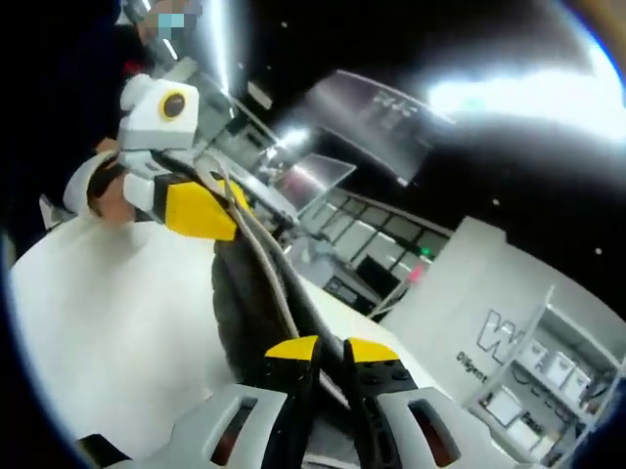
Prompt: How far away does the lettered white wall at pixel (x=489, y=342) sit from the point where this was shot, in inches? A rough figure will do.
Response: About 65 in

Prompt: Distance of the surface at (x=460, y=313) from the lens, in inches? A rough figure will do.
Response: About 84 in

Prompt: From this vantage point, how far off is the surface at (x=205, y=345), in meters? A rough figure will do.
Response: About 0.16 m

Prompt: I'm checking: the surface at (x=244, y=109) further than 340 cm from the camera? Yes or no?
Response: Yes

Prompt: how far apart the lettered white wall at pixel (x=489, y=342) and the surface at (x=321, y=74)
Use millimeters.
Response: About 4236 mm

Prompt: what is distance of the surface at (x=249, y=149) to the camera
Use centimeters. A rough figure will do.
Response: About 501 cm

